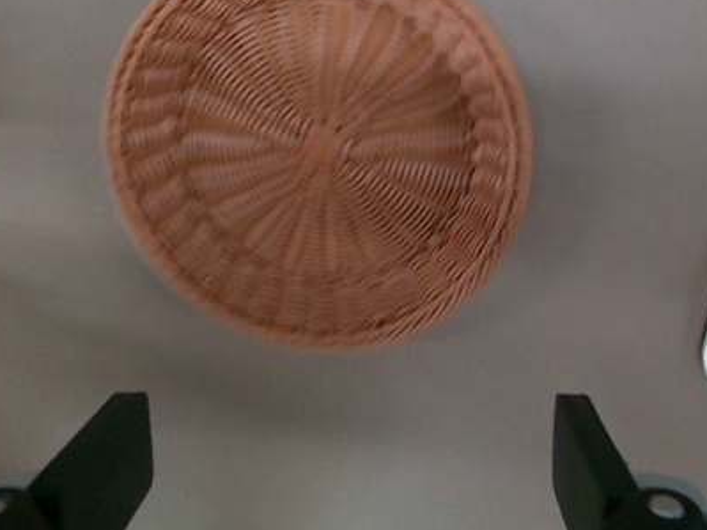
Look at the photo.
1. Do I correct left or right to get aligned with the round brown wicker basket located at (x=319, y=123)?
Left.
2. Please estimate how far the round brown wicker basket located at (x=319, y=123) lies ahead of the gripper tips along its pointing axis.
~13.9 inches.
3. Up or down from the gripper's aim in the wrist cam: how far to the round brown wicker basket located at (x=319, y=123)?
Up: 1.6 inches.
